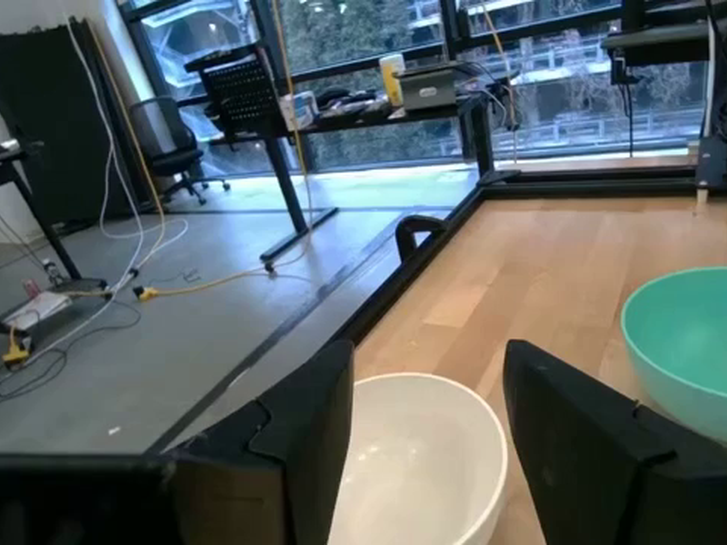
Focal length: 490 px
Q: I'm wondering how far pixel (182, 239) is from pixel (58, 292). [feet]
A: Roughly 3.3 ft in a straight line.
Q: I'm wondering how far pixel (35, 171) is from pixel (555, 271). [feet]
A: Roughly 14.3 ft in a straight line.
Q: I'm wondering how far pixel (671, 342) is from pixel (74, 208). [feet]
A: Roughly 14.8 ft in a straight line.
